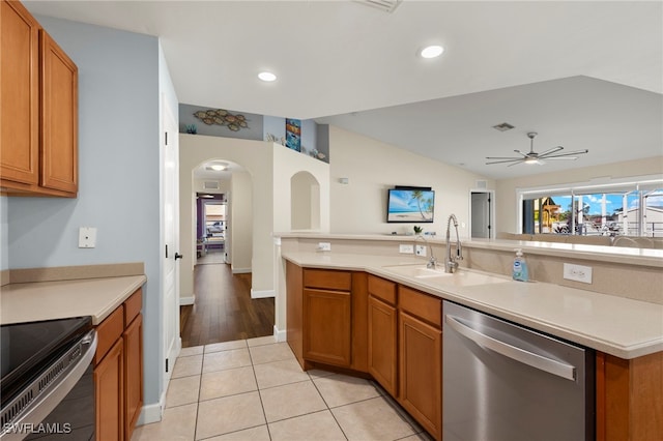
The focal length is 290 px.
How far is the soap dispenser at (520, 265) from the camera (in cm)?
169.0
